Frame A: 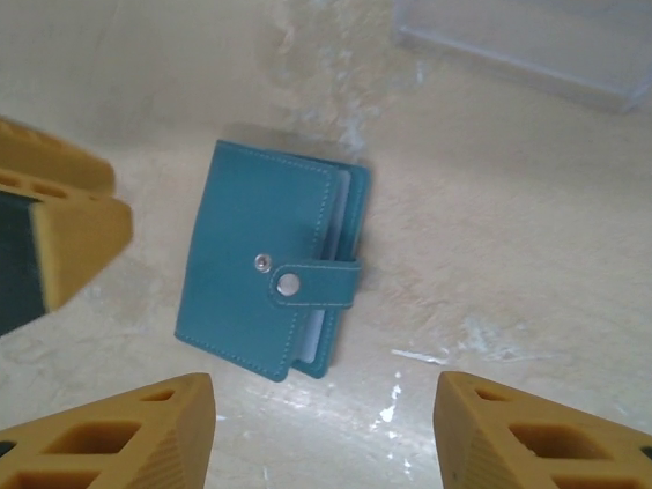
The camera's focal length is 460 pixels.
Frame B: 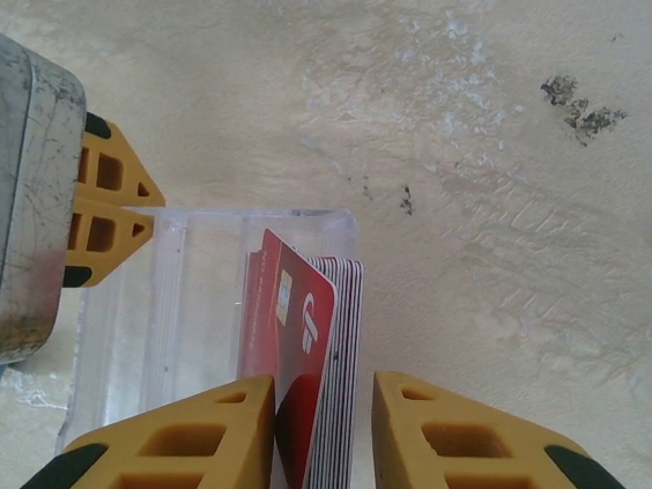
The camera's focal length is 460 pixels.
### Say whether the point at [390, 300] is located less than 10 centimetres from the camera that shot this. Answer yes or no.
No

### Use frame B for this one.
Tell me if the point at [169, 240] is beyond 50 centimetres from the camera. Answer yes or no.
No

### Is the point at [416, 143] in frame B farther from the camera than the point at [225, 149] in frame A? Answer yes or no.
No

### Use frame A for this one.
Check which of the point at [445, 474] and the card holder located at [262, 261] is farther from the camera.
card holder located at [262, 261]

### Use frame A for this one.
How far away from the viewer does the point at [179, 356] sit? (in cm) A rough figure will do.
26

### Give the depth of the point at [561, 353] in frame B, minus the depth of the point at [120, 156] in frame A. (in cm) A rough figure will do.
-10

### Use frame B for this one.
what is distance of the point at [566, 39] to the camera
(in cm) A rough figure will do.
18

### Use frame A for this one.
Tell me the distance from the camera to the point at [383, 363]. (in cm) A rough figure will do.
22

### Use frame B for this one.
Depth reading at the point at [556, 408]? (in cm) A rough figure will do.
17

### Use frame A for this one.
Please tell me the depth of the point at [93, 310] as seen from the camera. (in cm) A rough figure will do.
28

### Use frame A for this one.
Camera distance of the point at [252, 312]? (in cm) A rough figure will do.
22

